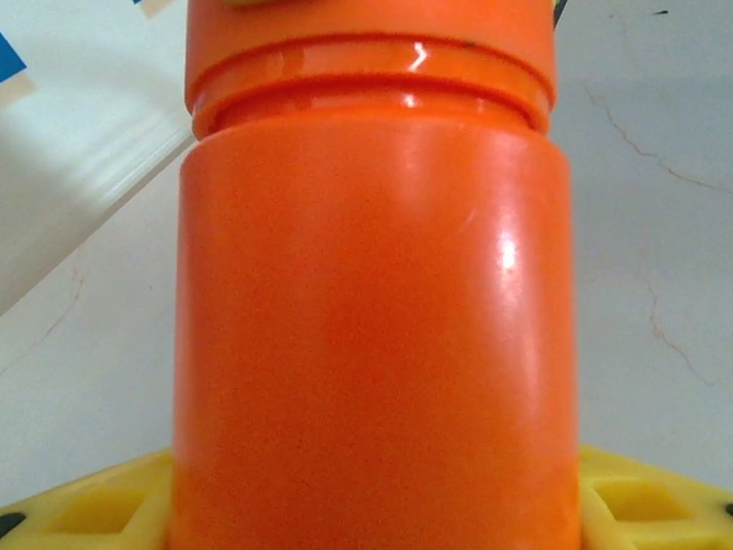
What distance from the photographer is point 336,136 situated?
0.055 m

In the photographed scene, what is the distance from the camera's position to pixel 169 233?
39.4cm

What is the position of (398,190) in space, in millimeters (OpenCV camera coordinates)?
(4, -9, 55)

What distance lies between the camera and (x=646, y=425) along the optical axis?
0.626 feet

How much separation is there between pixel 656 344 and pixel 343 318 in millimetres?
207

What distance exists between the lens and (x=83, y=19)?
0.419 metres

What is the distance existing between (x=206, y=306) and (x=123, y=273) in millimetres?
353

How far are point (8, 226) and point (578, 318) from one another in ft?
1.397

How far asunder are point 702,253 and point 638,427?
104mm

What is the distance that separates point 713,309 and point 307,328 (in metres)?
0.230

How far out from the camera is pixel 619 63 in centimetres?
38.6

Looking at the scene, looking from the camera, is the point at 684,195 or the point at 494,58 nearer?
the point at 494,58

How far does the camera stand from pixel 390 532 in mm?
53

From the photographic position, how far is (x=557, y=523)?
2.31 inches

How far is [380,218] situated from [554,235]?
24 millimetres

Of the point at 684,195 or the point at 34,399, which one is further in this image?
the point at 34,399

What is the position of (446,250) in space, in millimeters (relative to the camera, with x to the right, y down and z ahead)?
(9, -3, 55)

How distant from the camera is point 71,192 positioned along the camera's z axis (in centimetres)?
42.8

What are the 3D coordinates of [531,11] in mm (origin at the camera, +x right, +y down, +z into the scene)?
(22, -35, 65)

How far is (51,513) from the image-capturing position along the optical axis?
0.203 feet

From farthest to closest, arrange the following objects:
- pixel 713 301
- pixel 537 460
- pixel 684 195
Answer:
1. pixel 684 195
2. pixel 713 301
3. pixel 537 460

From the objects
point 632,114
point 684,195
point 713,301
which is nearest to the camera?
point 713,301

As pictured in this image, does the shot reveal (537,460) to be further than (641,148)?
No
